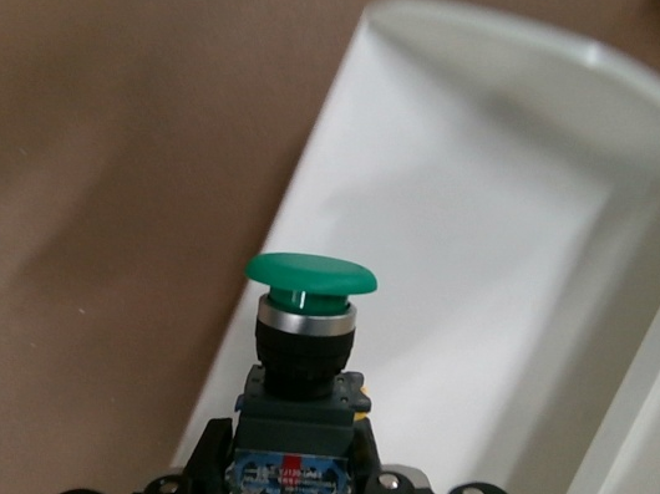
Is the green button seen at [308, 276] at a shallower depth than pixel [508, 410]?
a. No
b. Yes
b

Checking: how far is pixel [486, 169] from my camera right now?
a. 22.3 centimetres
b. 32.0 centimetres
a

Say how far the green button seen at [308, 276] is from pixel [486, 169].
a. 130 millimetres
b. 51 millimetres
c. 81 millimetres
a

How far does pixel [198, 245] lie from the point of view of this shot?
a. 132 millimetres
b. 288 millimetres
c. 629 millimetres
b

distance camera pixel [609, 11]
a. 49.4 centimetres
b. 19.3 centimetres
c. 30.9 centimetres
c

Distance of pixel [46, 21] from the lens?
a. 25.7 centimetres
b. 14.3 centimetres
a

